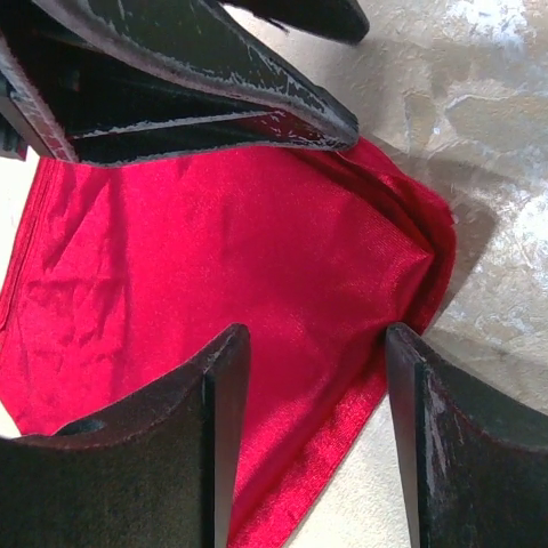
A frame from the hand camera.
### How far must the jaws travel forward to reach the level of the cloth at x=290, y=242?
[a] 1.5 in [b] 3.0 in
a

### How far must the arm move sideways so the gripper is aligned with the cloth at x=290, y=242? [inches]
left 0.4 in

